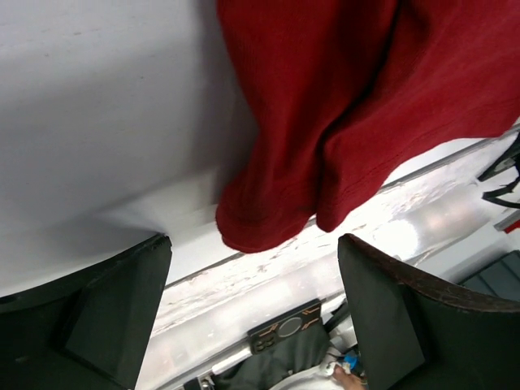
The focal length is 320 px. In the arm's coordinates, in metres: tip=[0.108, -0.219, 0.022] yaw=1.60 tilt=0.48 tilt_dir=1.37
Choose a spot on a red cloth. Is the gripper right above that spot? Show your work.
Red cloth: pixel (356, 85)
Where the gripper would land: (249, 234)
Error right in the image ≈ 0.038 m
Error up in the image ≈ 0.071 m
Image right, in the arm's axes = (cos(yaw), sin(yaw)) = (cos(1.60), sin(1.60)) = (-0.029, 1.000)
Image up, in the arm's axes = (-sin(yaw), cos(yaw)) = (-1.000, -0.029)
Move = error right × image right + error up × image up = 0.038 × (-0.029, 1.000) + 0.071 × (-1.000, -0.029) = (-0.072, 0.036) m
Target = tip + move = (0.108, -0.219) + (-0.072, 0.036) = (0.036, -0.183) m
Distance to move = √((-0.072)² + 0.036²) = 0.080 m
Lined up (within 0.02 m)? 0.080 ≥ 0.02, so no
